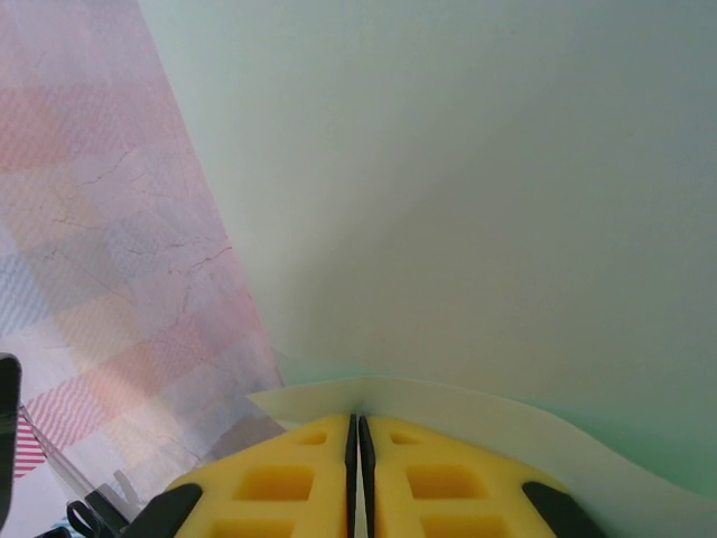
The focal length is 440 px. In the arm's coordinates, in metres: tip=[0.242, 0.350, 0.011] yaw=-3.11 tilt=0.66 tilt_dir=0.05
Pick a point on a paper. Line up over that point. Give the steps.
Paper: pixel (631, 501)
Spot straight below the gripper: (365, 431)
Gap right in the picture ≈ 0.047 m
Gap up in the picture ≈ 0.021 m (measured in the arm's xy plane; from this camera angle, the point appears below the landing spot)
Picture right, in the arm's axes = (cos(yaw), sin(yaw)) = (cos(-3.11), sin(-3.11)) = (-1.000, -0.032)
Picture up, in the arm's axes = (-sin(yaw), cos(yaw)) = (0.032, -1.000)
Move = gap right × picture right + gap up × picture up = 0.047 × (-1.000, -0.032) + 0.021 × (0.032, -1.000) = (-0.046, -0.023) m
Goal = tip + move = (0.242, 0.350) + (-0.046, -0.023) = (0.196, 0.327) m
Length of the move = √((-0.046)² + (-0.023)²) = 0.051 m
Already lined up (within 0.02 m)? 0.051 ≥ 0.02, so no
